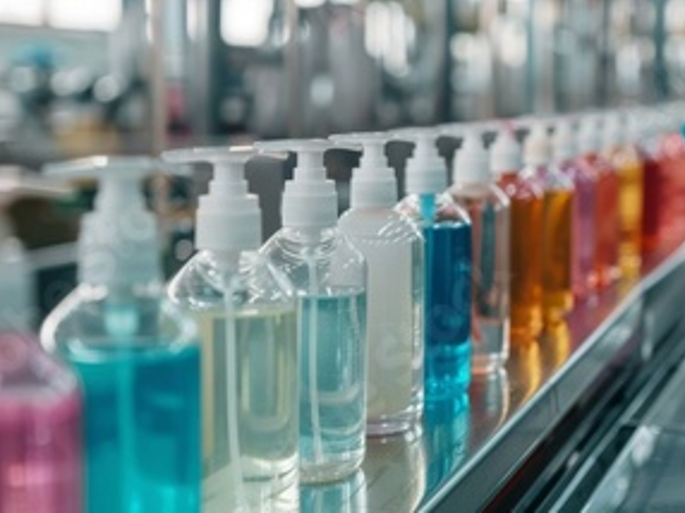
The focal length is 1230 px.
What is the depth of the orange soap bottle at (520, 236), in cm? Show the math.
Opposite edges: (509, 127), (535, 339)
Actual size ≈ 22.4 cm
Size in the image = √((535 - 509)² + (339 - 127)²) = 214 px
Distance from the camera = focal length × actual size / size in the image = 1230 × 22.4 / 214 = 128.7 cm
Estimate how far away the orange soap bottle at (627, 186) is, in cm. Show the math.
Opposite edges: (618, 114), (637, 274)
Actual size ≈ 23.7 cm
Size in the image = √((637 - 618)² + (274 - 114)²) = 161 px
Distance from the camera = focal length × actual size / size in the image = 1230 × 23.7 / 161 = 181.1 cm
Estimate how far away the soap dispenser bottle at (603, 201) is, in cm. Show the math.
Opposite edges: (590, 116), (615, 282)
Actual size ≈ 22.3 cm
Size in the image = √((615 - 590)² + (282 - 116)²) = 168 px
Distance from the camera = focal length × actual size / size in the image = 1230 × 22.3 / 168 = 163.3 cm
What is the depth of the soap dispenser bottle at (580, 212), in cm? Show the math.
Opposite edges: (567, 119), (592, 294)
Actual size ≈ 21.9 cm
Size in the image = √((592 - 567)² + (294 - 119)²) = 177 px
Distance from the camera = focal length × actual size / size in the image = 1230 × 21.9 / 177 = 152.2 cm
